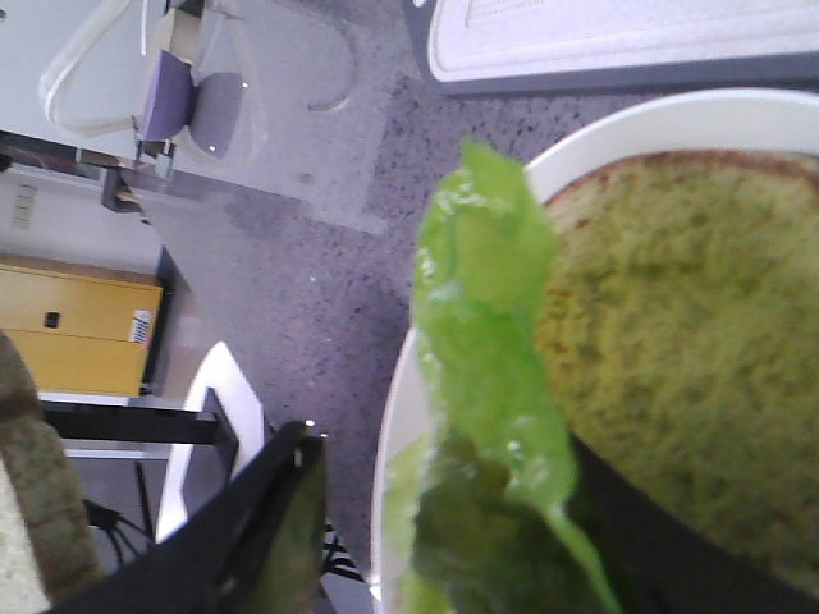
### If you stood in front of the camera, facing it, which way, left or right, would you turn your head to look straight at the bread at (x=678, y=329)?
left

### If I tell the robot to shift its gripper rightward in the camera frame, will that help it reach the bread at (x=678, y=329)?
yes

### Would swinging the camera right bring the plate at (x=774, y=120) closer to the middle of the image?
yes

